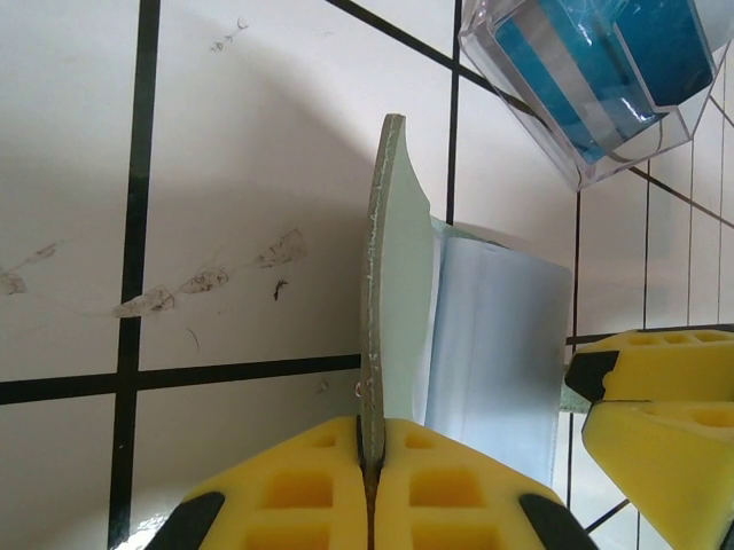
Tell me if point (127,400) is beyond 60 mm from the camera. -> Yep.
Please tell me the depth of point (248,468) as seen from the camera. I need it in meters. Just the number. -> 0.071
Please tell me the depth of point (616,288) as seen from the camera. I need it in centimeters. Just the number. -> 25.6
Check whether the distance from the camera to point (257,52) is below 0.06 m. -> Nope.
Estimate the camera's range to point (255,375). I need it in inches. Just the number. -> 4.3
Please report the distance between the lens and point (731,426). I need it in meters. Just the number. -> 0.115
